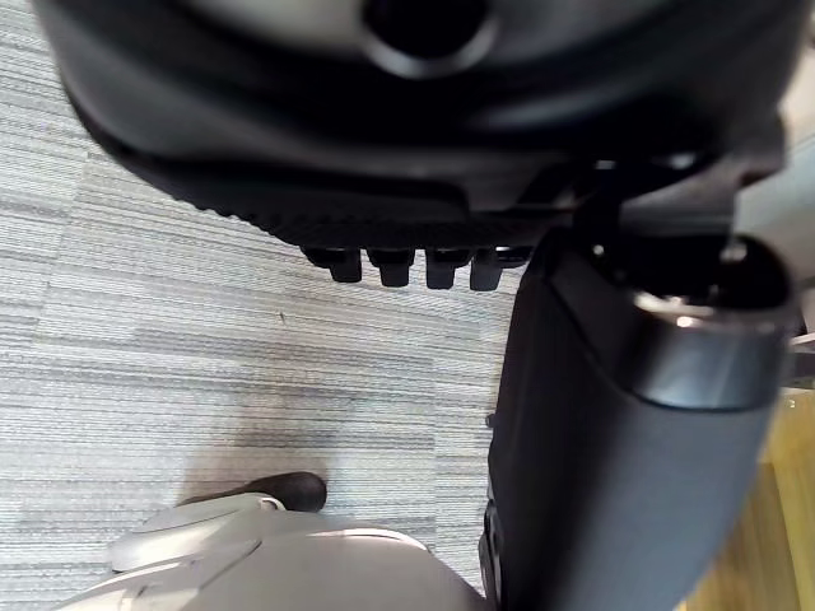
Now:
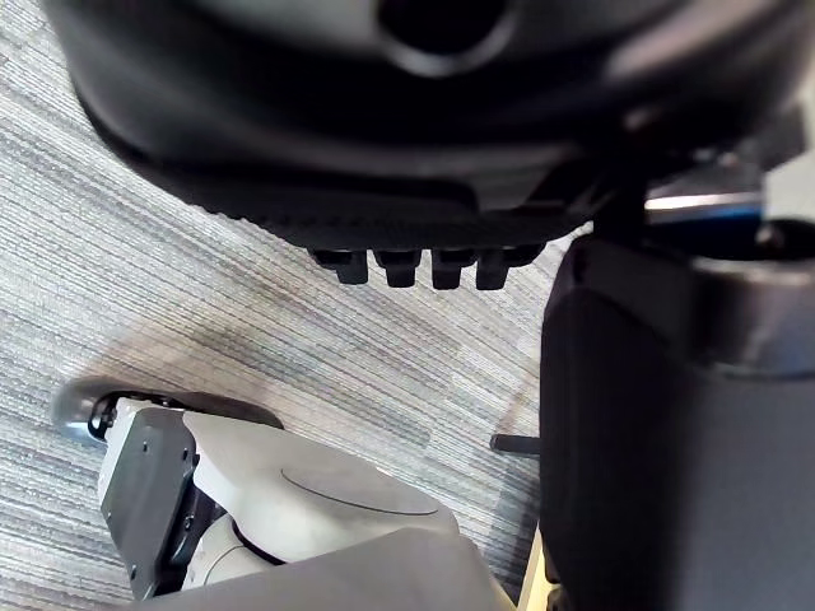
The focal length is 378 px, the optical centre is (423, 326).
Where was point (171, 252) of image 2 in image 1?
[197, 395]
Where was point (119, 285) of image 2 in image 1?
[174, 433]
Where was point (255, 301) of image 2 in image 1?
[265, 401]
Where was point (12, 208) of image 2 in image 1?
[87, 415]
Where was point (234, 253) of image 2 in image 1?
[238, 376]
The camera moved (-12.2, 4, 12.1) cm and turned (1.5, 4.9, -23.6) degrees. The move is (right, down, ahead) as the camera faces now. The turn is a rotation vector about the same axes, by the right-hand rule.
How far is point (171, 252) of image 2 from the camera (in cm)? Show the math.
In image 1: (197, 395)
Lens distortion: small
With the camera's turn undone = (197, 395) rotated by (-1.5, -4.9, 23.6) degrees = (139, 300)
Parallax in y = 300 - 252 = 48 px
Pixels from centre = 300 - 326 = -26 px
Depth = (focal length · move down - pixels from centre · move ahead) / parallax = (378 · 4 - (-26) · 12.1) / 48 = (1512 - (-314.6)) / 48 = 1826.6 / 48 = 38.1 cm
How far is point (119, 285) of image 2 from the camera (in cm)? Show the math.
In image 1: (174, 433)
Lens distortion: small
With the camera's turn undone = (174, 433) rotated by (-1.5, -4.9, 23.6) degrees = (98, 327)
Parallax in y = 327 - 285 = 42 px
Pixels from centre = 327 - 326 = 1 px
Depth = (focal length · move down - pixels from centre · move ahead) / parallax = (378 · 4 - 1 · 12.1) / 42 = (1512 - 12.1) / 42 = 1499.9 / 42 = 35.7 cm
